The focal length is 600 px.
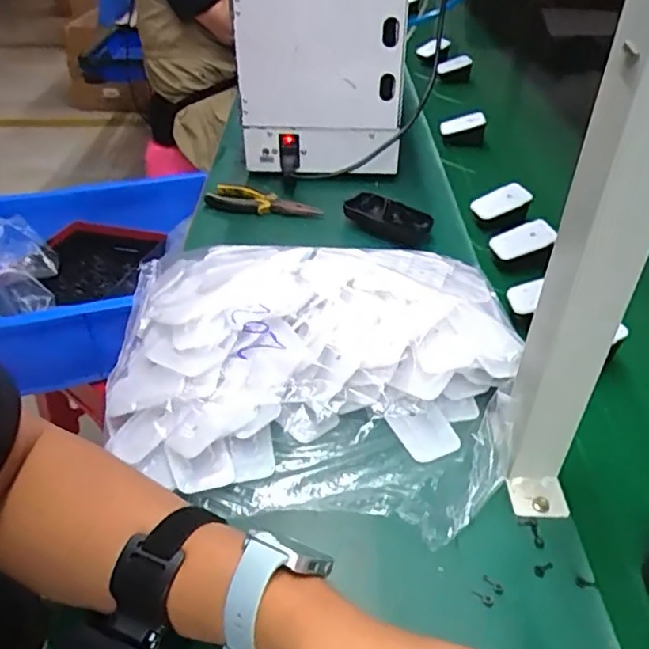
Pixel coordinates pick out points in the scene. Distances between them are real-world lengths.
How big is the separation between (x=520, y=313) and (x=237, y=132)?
0.537m

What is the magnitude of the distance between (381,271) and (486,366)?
12.7 centimetres

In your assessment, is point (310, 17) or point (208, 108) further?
point (208, 108)

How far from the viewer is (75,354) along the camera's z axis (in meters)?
0.867

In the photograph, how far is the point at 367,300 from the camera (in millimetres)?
521

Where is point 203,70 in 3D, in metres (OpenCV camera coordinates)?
(-0.292, -0.612, 1.451)

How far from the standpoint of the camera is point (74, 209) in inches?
42.83

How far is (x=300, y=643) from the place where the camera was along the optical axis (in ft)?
0.931

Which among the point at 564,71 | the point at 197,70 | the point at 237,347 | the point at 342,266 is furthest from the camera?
the point at 564,71

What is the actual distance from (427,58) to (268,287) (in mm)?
929

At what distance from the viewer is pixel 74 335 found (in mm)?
853

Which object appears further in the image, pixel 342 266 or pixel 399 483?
pixel 342 266

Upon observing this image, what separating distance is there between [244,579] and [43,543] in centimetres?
12.8

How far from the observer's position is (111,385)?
1.671 feet

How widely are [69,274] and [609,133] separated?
91.0cm

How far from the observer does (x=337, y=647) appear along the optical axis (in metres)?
0.273

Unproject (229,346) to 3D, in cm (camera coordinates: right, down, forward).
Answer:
(-7.9, 1.8, 50.1)

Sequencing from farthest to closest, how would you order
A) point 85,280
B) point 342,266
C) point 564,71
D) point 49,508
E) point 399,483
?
point 564,71 → point 85,280 → point 342,266 → point 399,483 → point 49,508

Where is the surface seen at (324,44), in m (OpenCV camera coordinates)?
(0.000, -0.346, 0.747)

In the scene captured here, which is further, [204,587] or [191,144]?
[191,144]

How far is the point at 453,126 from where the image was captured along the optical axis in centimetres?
98.2

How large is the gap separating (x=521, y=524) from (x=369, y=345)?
0.180 meters

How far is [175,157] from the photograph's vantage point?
5.223ft
